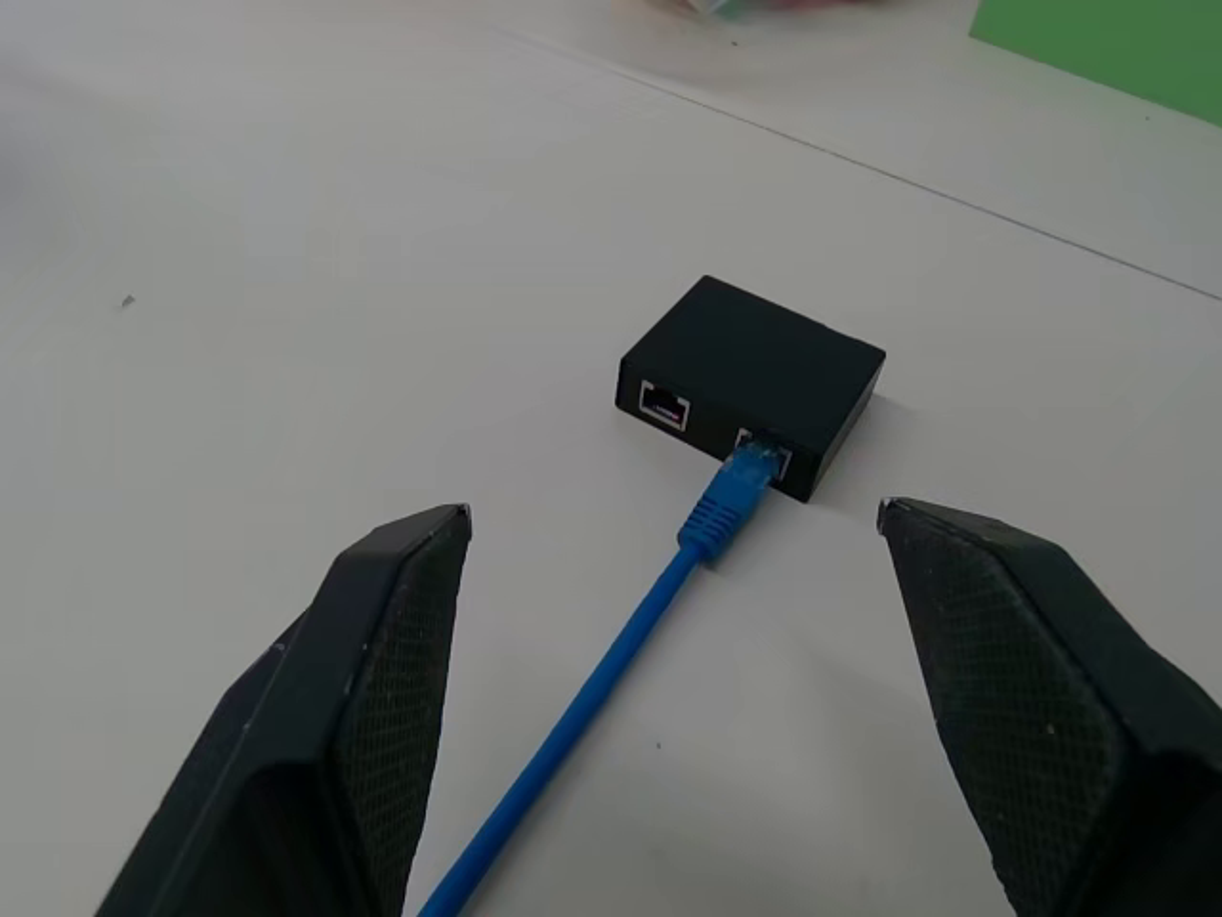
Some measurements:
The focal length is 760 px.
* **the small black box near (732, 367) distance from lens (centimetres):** 17.9
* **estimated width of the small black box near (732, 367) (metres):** 0.053
